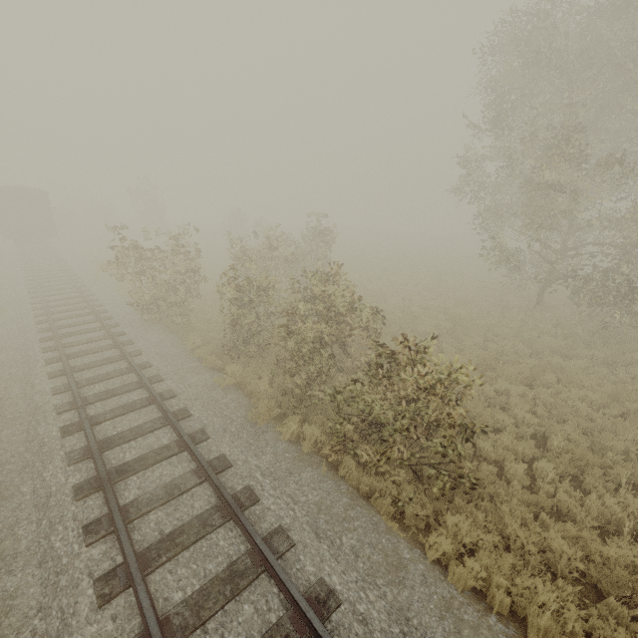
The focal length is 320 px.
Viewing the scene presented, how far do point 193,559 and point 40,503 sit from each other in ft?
10.6

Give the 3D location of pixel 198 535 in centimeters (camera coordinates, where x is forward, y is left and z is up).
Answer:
(514, 194, -349)

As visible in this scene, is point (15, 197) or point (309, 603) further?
point (15, 197)

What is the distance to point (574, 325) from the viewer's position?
14828mm

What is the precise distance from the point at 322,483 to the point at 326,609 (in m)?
2.21

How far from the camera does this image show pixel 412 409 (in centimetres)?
609

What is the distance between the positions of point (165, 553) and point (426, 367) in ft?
16.9

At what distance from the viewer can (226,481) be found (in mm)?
6180

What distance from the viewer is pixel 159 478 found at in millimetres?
6188

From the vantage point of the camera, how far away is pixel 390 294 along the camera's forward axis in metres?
19.0

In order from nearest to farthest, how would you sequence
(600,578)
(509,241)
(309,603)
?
(309,603), (600,578), (509,241)

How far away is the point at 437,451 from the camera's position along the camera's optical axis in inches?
231

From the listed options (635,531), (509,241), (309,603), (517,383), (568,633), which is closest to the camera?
(309,603)

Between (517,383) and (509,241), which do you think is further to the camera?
(509,241)

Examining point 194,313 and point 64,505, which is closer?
point 64,505

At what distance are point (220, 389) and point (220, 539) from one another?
4.66 metres

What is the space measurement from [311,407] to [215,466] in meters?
3.06

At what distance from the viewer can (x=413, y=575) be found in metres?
4.90

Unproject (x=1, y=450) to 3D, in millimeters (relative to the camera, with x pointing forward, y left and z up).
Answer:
(6918, 6886, -2843)

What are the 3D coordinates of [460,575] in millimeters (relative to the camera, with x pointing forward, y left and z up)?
(5016, -2218, -4036)

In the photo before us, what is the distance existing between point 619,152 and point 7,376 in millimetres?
26124

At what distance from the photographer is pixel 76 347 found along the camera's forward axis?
11109 millimetres

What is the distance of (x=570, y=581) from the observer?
5398mm
